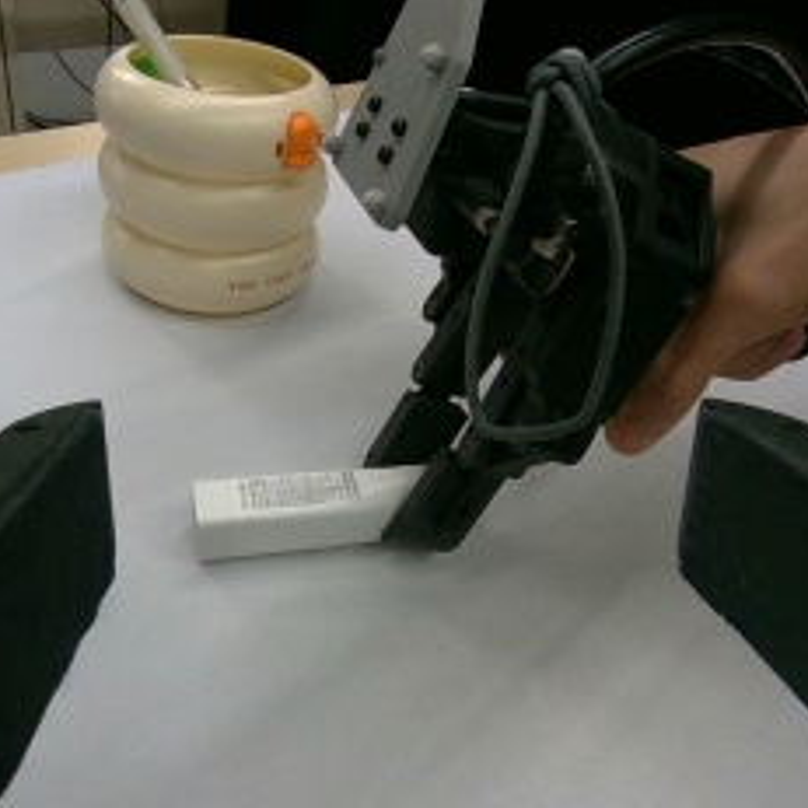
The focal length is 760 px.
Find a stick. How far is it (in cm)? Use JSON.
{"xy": [288, 508], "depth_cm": 23.7}
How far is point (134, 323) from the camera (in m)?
0.334
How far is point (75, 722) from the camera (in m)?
0.196
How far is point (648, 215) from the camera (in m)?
0.176
